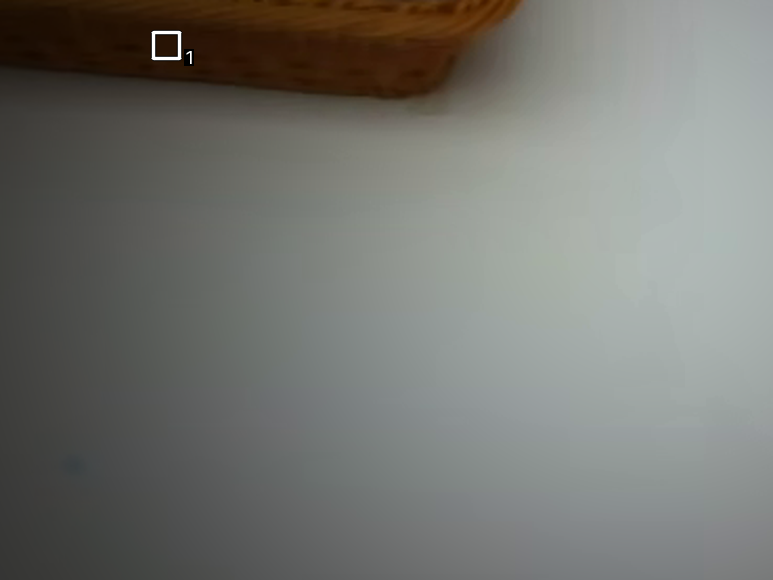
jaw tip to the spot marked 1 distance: 43.7 centimetres
